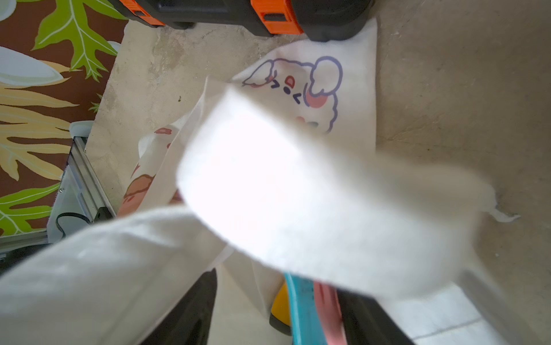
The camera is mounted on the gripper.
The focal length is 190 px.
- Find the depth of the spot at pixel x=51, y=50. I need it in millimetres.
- It's 356 millimetres away.
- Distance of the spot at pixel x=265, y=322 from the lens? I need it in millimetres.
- Maybe 226 millimetres.
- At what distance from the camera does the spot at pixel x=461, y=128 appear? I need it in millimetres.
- Somewhere near 149 millimetres.
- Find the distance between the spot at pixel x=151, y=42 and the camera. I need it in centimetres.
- Looks like 33.1 centimetres.
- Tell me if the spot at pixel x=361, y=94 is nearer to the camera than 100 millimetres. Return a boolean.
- False
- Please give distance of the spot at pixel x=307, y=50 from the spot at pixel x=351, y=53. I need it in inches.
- Roughly 1.8 inches.
